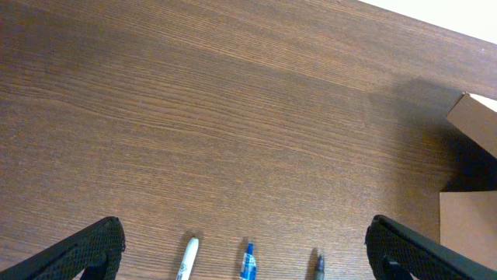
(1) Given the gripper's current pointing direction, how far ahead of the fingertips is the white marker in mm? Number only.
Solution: 105
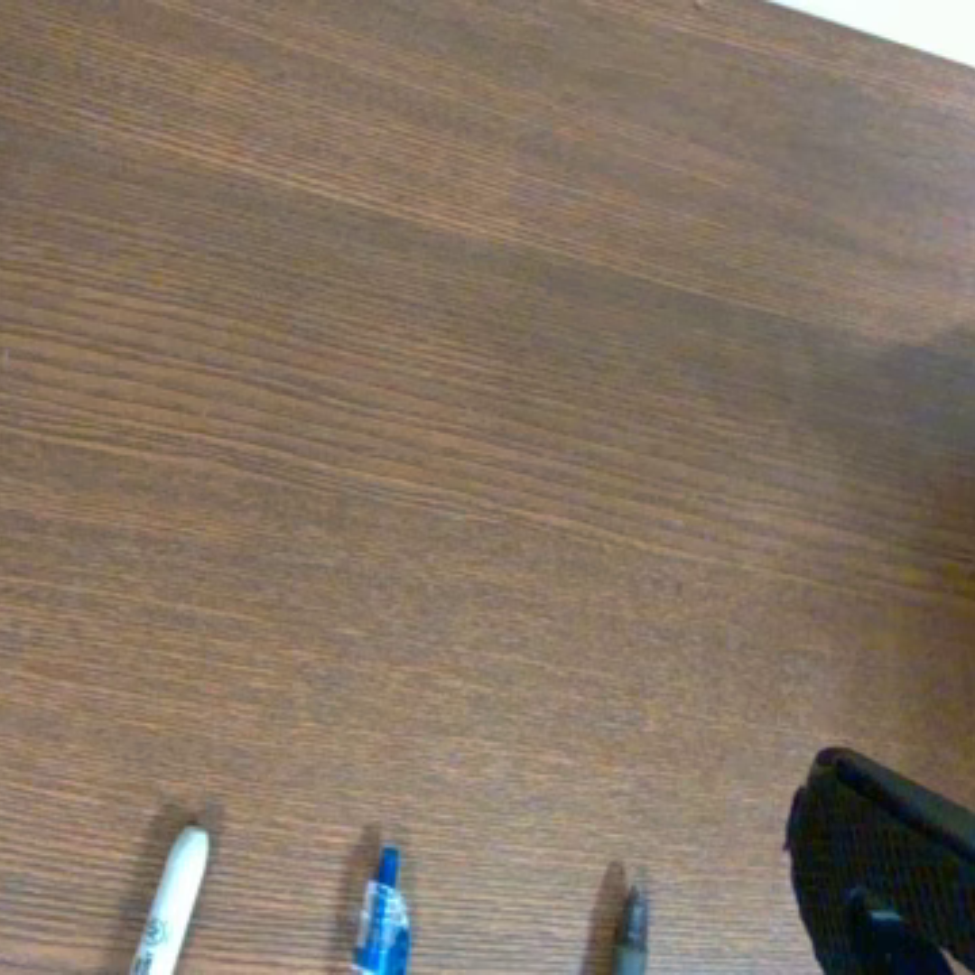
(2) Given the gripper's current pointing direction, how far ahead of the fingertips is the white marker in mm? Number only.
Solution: 103
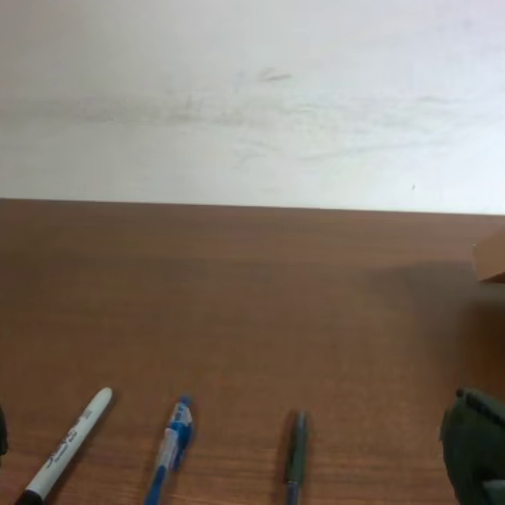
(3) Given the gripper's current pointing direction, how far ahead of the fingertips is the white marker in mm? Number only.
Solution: 110
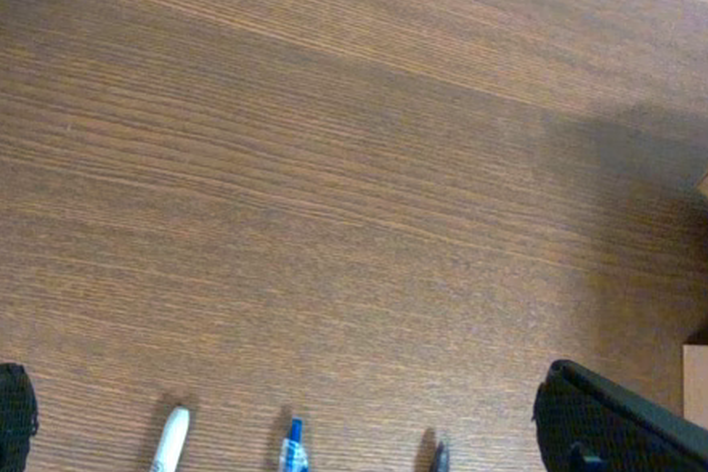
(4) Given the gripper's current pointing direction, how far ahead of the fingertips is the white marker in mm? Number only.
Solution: 105
